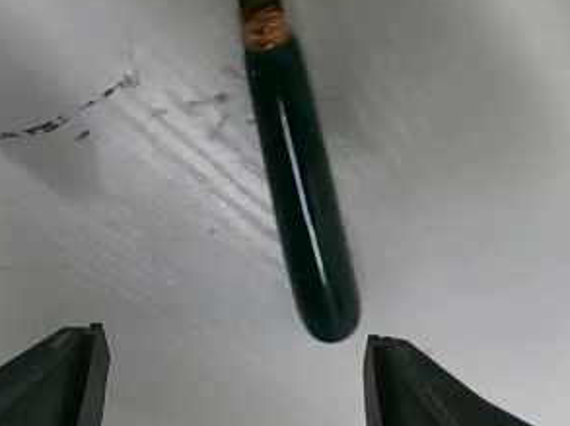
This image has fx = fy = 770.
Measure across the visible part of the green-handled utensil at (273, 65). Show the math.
Actual span ≈ 1.1 cm
Endpoints: (245, 72), (302, 59)
Span in pixels = √((302 - 245)² + (72 - 59)²) = 58 px
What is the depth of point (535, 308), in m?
0.204
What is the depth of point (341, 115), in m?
0.155
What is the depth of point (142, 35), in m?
0.138
